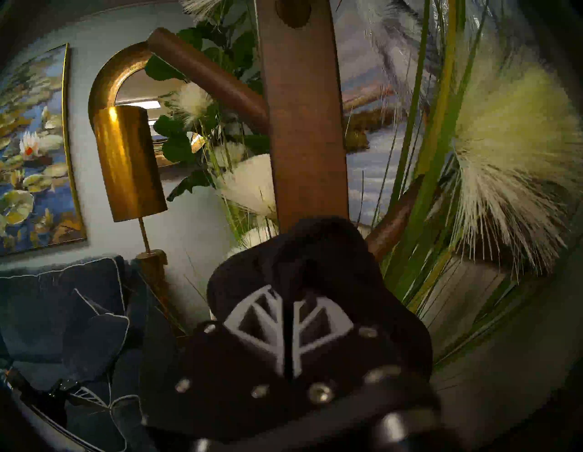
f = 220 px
Query: Find the real distance, not the image one, between point (82, 106) and point (199, 381). (Unit: cm) Reply in plain English.
Result: Roughly 170.6 cm in a straight line.
Query: Point (74, 294) vs point (336, 68): how much deeper into the scene is the first, in cm? Reply in plain English.
Result: Depth difference is 69.4 cm.
Query: how much further back is point (97, 264) compared to point (294, 287)
(Unit: cm) Reply in plain English.
Result: It's 87.0 cm farther away.
Query: What's the camera's distance to point (199, 381), in cm? Reply in plain English.
Result: Point (199, 381) sits about 5.5 cm away.
Query: Distance between point (336, 68) and point (97, 264) please
(Unit: cm) Reply in plain English.
Result: That's roughly 131.6 cm.
